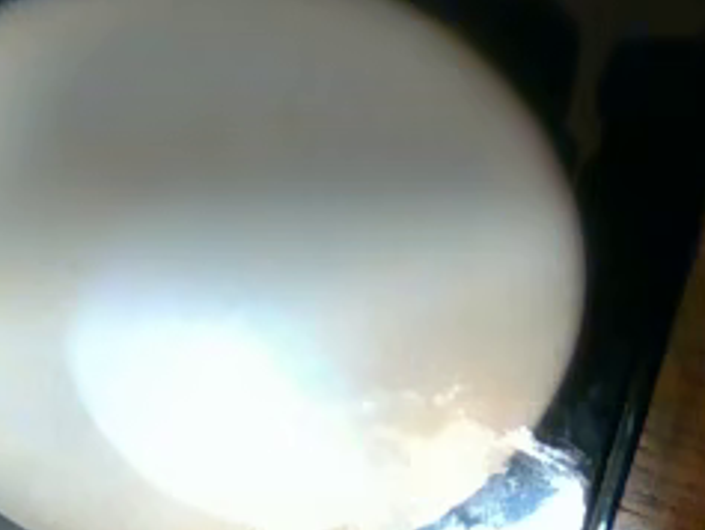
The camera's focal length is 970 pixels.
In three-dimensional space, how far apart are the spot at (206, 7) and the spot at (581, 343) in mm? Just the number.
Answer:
43
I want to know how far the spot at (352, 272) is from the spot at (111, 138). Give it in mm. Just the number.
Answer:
21
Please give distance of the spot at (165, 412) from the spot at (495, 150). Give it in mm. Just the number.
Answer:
35
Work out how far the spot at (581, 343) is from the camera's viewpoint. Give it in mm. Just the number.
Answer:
86
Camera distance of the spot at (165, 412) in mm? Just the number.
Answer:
82
